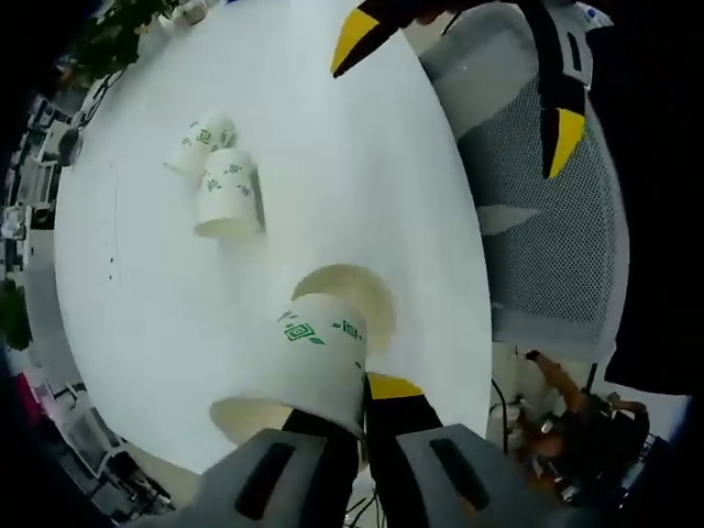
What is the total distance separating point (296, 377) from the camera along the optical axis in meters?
0.068

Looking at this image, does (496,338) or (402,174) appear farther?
(496,338)

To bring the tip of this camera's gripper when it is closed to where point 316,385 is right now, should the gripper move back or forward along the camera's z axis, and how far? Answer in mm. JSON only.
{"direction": "back", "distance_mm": 56}

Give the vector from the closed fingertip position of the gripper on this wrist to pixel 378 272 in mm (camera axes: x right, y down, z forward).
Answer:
(26, -41, 129)

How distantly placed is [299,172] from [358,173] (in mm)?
66

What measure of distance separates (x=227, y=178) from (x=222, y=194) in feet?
0.058

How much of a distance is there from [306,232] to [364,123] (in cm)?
14.8

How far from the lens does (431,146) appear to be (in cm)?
24.6

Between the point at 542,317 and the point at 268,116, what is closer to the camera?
the point at 542,317

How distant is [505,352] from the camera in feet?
3.258

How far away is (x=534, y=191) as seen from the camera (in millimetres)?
186

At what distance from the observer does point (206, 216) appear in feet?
0.584

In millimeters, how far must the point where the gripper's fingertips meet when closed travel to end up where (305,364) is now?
55

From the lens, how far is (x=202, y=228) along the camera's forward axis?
0.630 ft

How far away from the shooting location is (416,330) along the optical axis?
10.16 inches

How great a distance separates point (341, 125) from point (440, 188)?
0.456 ft

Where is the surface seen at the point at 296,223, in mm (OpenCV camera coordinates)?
(-68, -44, 249)

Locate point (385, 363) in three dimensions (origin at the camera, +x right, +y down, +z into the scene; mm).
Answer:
(33, 119, 259)

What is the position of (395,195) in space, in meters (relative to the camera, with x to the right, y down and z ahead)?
(0.042, -0.076, 0.249)

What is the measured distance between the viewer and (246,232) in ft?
0.797

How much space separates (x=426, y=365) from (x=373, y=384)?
200 mm

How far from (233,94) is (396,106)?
0.235 meters

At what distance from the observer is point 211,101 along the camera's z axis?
237 millimetres

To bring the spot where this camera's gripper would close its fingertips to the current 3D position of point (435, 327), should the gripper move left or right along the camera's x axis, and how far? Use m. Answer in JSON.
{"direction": "right", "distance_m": 0.094}
